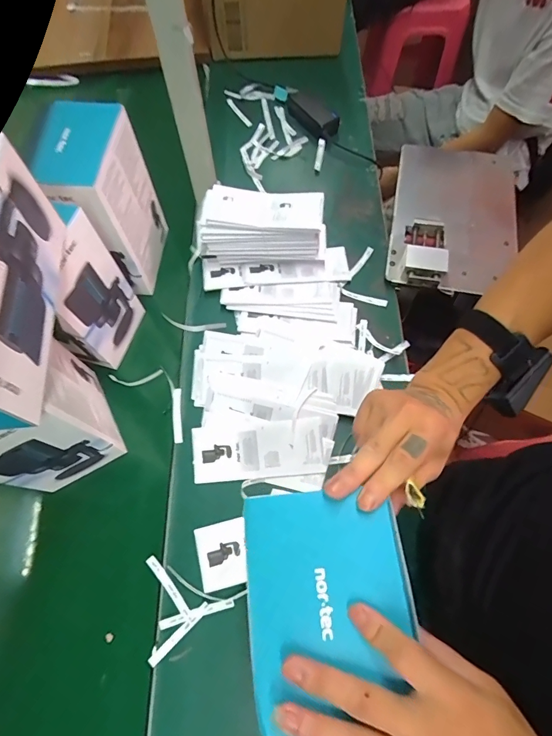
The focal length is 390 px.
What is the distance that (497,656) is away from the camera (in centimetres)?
27.9

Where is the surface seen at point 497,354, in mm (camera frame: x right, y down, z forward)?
(193, -12, 345)

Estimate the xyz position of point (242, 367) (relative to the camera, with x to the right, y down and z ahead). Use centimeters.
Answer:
(-4.8, -0.1, 56.2)

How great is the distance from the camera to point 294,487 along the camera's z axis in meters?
0.54

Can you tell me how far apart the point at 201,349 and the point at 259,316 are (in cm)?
11.7

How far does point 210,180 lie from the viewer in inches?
25.84

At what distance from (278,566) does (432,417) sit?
0.17 meters

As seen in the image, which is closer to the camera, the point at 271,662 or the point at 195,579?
the point at 271,662

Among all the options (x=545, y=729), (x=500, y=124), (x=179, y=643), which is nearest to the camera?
(x=545, y=729)

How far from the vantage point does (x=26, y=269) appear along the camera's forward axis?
0.34 m

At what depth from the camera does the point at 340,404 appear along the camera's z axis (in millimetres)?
553

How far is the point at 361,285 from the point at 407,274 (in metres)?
0.07

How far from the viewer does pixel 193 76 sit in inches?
20.32

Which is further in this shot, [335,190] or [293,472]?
[335,190]

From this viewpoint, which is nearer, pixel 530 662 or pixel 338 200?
pixel 530 662

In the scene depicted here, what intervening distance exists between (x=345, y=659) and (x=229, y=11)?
1.06m

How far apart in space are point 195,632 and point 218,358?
350 mm

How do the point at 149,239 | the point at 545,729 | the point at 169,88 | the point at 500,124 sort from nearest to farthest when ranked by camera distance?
the point at 545,729 → the point at 169,88 → the point at 149,239 → the point at 500,124

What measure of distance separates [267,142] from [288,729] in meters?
0.87

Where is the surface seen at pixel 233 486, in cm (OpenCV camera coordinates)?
(-5.8, 16.2, 53.6)

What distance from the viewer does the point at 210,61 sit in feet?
2.87

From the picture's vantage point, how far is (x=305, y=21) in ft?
2.75

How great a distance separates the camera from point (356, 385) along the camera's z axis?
0.56 m
